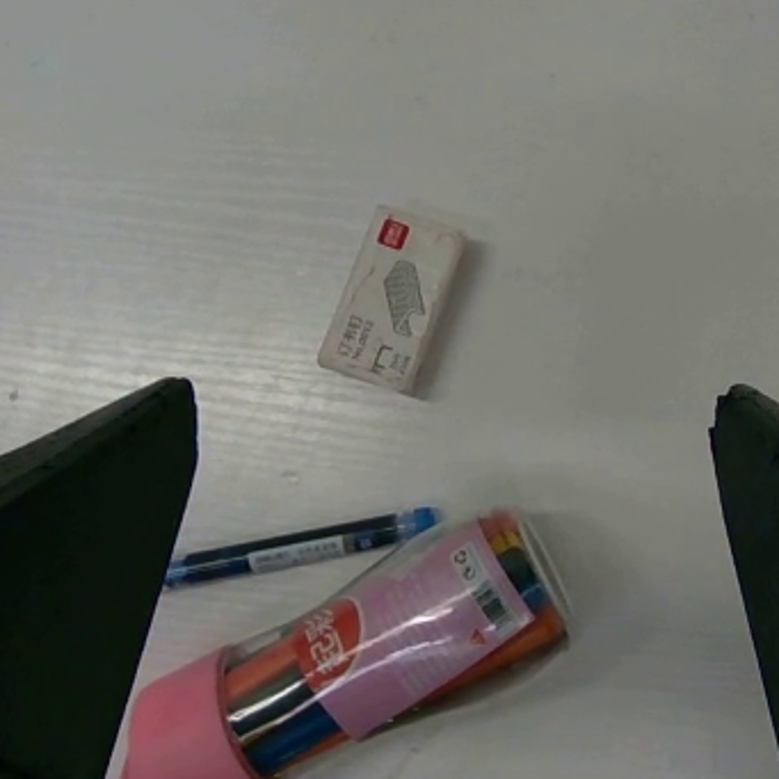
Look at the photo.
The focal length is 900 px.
How far is the pen at pixel x=320, y=544 beyond where the jaws currently end, along the gripper axis? Use centimetres. Return JSON.
=> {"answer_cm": 3.4}
Is the separation between the small white box at pixel x=387, y=316 and the tool tip below 30 cm? Return JSON.
=> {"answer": true}
how much left or right till im lined up with the pen at pixel x=320, y=544
Use centimetres. Return JSON. Use signs: + is right.
=> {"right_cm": -4.5}
